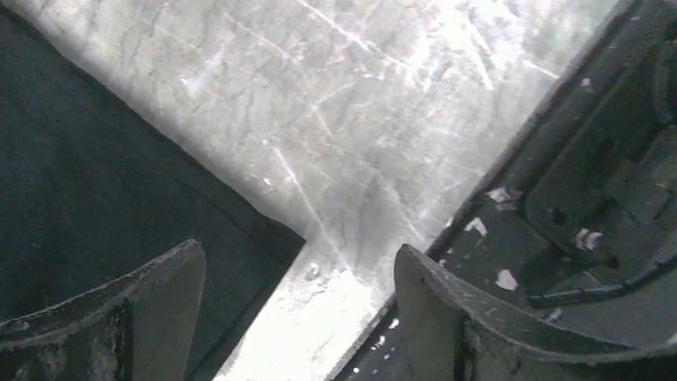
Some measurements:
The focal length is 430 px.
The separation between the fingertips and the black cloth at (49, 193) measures five inches.
